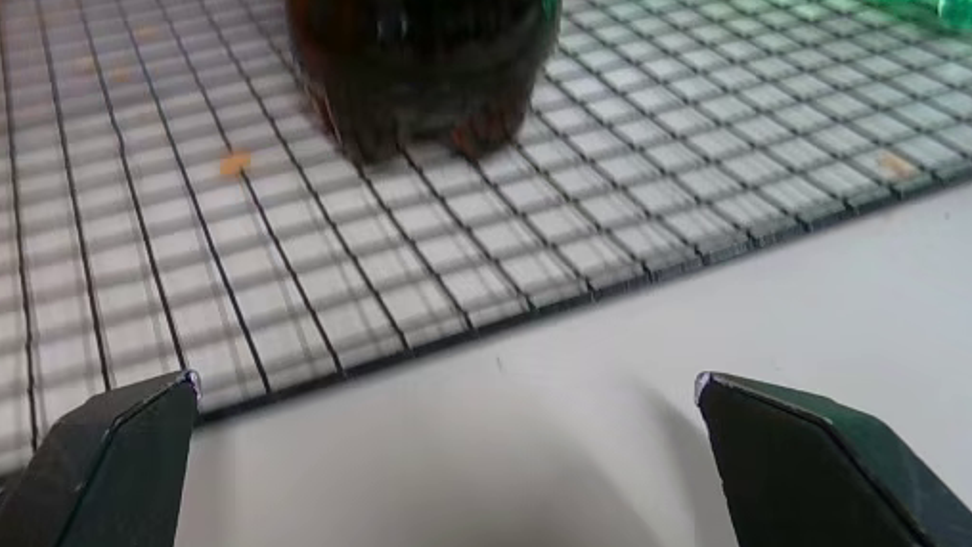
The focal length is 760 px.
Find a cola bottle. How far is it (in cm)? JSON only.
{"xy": [423, 2], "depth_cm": 15.2}
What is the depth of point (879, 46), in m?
0.216
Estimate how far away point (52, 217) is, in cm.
17.1
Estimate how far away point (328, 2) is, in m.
0.160
